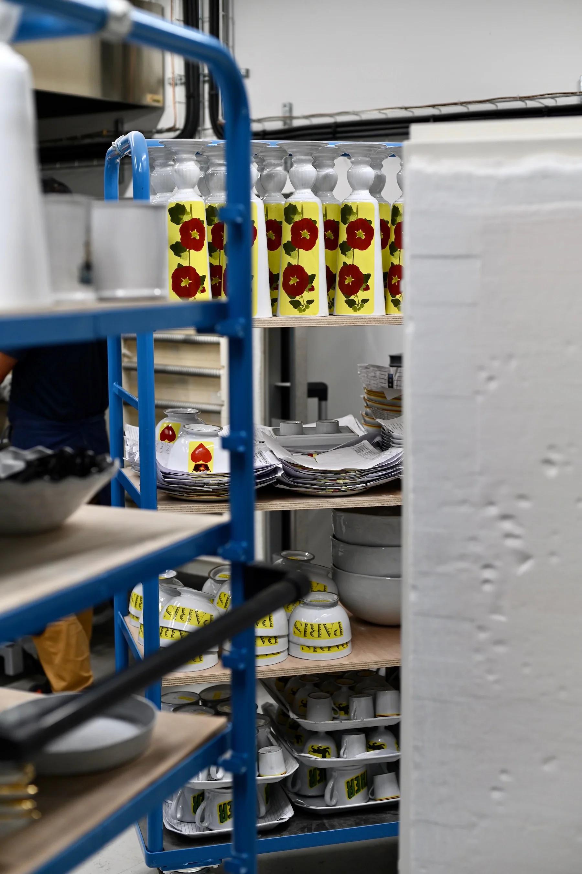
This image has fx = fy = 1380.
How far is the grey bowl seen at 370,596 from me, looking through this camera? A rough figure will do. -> Close to 99 inches.
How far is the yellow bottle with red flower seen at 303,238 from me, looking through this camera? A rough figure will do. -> Close to 93 inches.
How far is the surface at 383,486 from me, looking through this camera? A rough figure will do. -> Close to 98 inches.
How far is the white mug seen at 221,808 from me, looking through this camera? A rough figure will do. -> Close to 96 inches.
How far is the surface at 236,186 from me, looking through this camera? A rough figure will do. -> Close to 67 inches.
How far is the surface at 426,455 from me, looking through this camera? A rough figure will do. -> Close to 71 inches.
